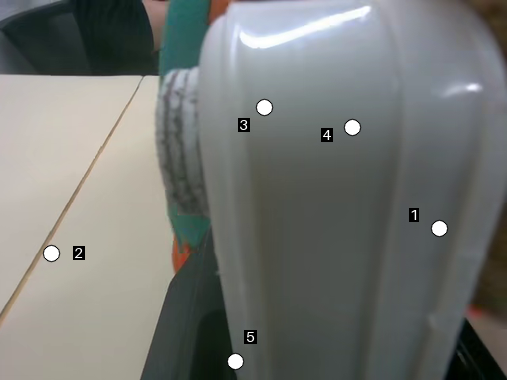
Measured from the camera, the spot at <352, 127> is 5 centimeters away.
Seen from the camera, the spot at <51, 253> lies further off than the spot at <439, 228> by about 23 centimeters.
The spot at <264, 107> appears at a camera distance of 5 centimeters.
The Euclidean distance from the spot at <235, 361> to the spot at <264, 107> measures 5 centimeters.
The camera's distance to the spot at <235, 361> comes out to 6 centimeters.
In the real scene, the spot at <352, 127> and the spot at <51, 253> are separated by 32 centimeters, point to point.
